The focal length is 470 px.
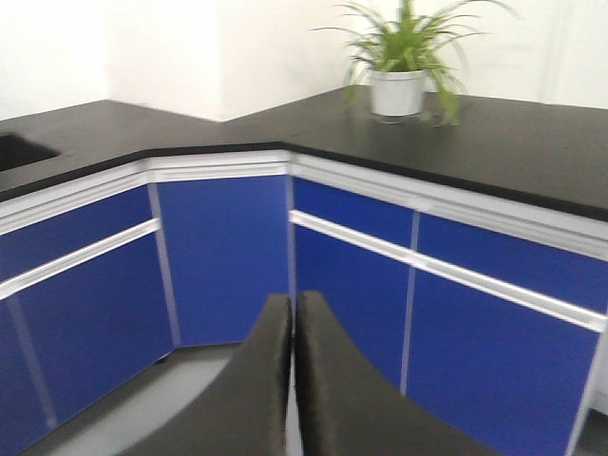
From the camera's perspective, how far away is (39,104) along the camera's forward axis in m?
1.64

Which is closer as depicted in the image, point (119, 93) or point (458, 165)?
point (458, 165)

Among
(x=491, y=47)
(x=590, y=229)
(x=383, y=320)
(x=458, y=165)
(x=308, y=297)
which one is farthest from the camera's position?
(x=491, y=47)

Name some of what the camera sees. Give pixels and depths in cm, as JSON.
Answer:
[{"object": "potted plant", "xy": [399, 71], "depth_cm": 134.1}]

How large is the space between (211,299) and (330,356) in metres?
1.40

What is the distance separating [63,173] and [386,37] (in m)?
0.91

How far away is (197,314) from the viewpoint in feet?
4.76

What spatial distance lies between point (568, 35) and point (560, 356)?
0.94m

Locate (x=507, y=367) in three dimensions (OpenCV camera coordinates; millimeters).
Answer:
(455, 346, 1002)

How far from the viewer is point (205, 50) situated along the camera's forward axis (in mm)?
1353

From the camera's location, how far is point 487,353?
1024mm

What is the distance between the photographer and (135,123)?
4.614ft

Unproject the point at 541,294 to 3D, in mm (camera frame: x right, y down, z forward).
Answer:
(470, 169, 893)

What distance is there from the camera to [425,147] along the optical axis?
109.8cm

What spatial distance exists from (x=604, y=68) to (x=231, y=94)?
1.07 m

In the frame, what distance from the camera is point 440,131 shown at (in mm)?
1193

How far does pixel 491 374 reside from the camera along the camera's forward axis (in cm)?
103.7

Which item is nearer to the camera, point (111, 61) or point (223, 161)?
point (223, 161)
